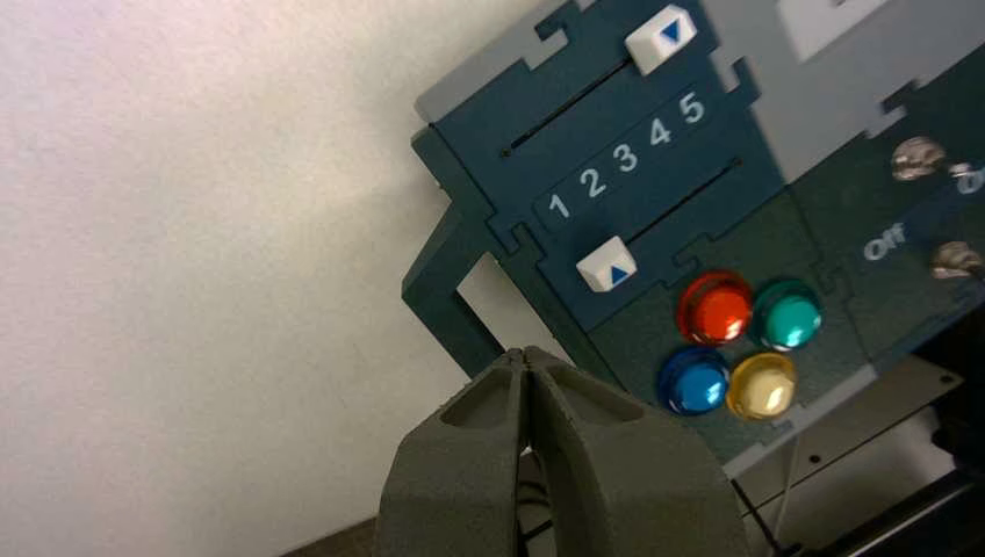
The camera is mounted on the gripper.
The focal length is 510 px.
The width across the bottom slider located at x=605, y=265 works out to 2.0 cm.
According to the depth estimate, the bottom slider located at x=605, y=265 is 18.2 cm from the camera.
